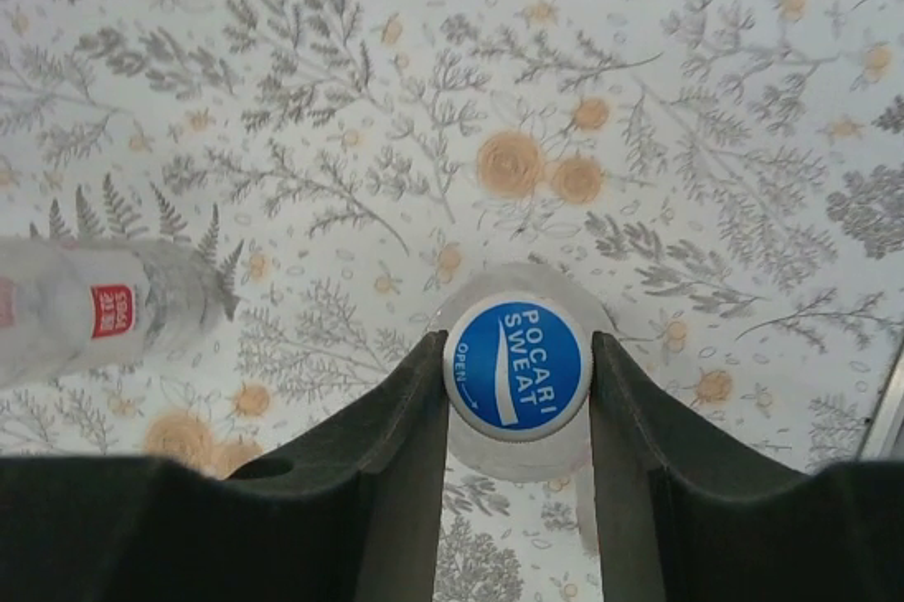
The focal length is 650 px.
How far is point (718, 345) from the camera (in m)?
0.374
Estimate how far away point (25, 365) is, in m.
0.259
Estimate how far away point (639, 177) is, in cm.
37.7
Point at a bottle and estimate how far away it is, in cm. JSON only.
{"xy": [86, 305], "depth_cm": 28.0}
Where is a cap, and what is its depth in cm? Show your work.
Location: (518, 363)
Edge pixels: (517, 292), (517, 441)
Span in pixels = 441 - 292 = 149 px
Physical span ≈ 2.9 cm
Distance from the camera = focal length × physical span / span in pixels = 650 × 2.9 / 149 = 12.7 cm
